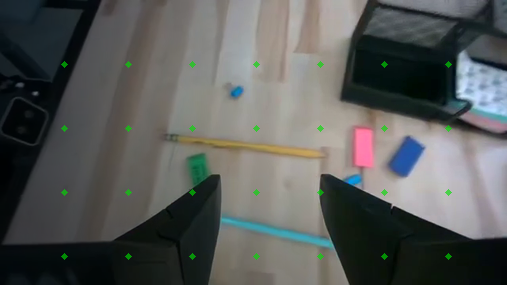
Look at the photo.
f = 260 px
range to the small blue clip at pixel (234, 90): 31.3cm
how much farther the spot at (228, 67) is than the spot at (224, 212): 6.3cm
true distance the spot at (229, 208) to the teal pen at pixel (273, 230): 5.0cm
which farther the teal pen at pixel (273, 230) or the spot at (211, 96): the spot at (211, 96)
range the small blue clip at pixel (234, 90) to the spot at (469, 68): 28.5cm
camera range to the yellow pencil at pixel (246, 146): 28.9cm
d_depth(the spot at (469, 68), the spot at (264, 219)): 4.4cm
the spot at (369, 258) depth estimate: 7.2cm
